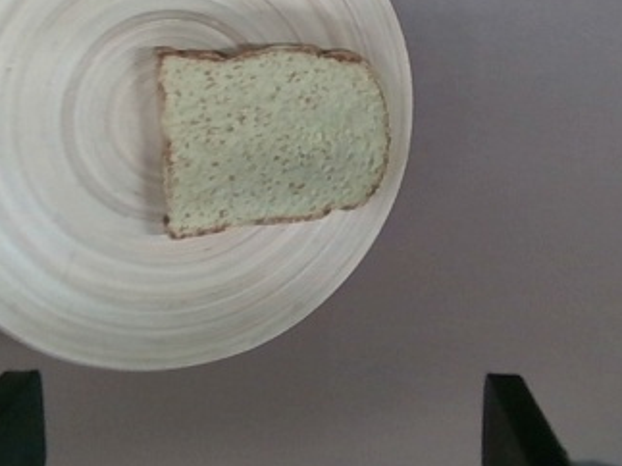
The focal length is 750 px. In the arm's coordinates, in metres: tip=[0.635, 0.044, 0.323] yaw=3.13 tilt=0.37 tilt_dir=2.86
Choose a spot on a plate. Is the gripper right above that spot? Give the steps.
Plate: pixel (27, 145)
Spot straight below the gripper: (114, 155)
Offset right in the image: about -0.048 m
Offset up in the image: about 0.012 m
Image right, in the arm's axes = (cos(yaw), sin(yaw)) = (cos(3.13), sin(3.13)) = (-1.000, 0.012)
Image up, in the arm's axes = (-sin(yaw), cos(yaw)) = (-0.012, -1.000)
Move = offset right * image right + offset up * image up = -0.048 * (-1.000, 0.012) + 0.012 * (-0.012, -1.000) = (0.048, -0.013) m
Goal = tip + move = (0.635, 0.044) + (0.048, -0.013) = (0.683, 0.031) m
Length of the move = sqrt(0.048^2 + (-0.013)^2) = 0.050 m
Lined up (within 0.02 m)? 0.050 >= 0.02, so no
